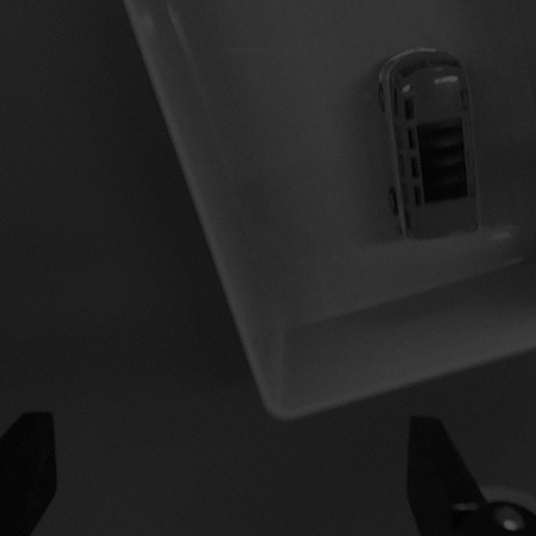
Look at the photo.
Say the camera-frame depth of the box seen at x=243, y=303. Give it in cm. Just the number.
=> 36.7
